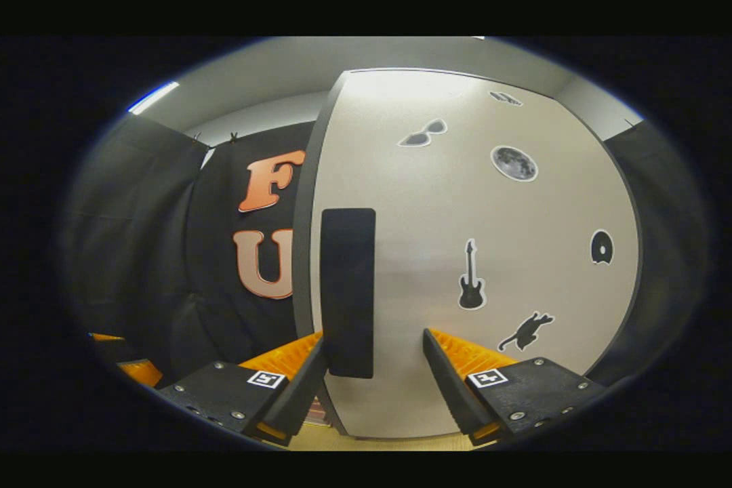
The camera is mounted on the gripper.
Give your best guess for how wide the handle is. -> 30 mm.
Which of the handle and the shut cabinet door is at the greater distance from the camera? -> The shut cabinet door.
